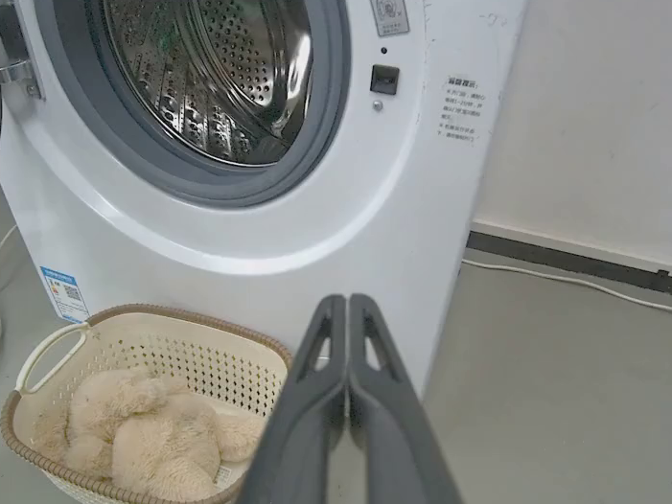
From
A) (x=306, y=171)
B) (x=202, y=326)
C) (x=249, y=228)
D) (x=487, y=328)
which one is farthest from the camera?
(x=487, y=328)

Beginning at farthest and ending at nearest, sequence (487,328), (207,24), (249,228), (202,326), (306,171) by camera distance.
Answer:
(487,328)
(207,24)
(202,326)
(249,228)
(306,171)

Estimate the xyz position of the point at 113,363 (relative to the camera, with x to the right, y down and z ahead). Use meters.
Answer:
(-0.309, 0.154, 0.644)

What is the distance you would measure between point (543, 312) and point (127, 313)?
0.725 meters

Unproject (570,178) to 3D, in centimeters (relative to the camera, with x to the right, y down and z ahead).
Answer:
(43.9, -13.8, 88.6)

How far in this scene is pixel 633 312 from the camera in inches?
35.30

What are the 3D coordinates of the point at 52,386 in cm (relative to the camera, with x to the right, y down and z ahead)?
(-34.1, 16.1, 55.2)

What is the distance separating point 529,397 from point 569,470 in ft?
0.415

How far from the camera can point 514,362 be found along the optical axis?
0.788 metres

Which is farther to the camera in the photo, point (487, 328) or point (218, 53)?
point (487, 328)

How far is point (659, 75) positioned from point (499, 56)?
0.591 metres

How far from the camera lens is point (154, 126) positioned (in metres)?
0.591

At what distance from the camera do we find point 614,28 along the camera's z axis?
0.743 m

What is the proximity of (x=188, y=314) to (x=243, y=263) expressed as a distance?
0.425 ft

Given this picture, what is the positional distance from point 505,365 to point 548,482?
0.206 meters

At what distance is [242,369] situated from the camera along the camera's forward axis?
627mm

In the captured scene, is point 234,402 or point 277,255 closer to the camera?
point 277,255

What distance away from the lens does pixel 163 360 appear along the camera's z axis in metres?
0.663

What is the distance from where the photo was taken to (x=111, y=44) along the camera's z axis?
1.836ft

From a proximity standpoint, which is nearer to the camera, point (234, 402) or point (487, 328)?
point (234, 402)

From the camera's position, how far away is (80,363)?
0.591 metres

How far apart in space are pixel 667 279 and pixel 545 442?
1.601 ft

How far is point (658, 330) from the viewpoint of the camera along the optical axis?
85.8 centimetres
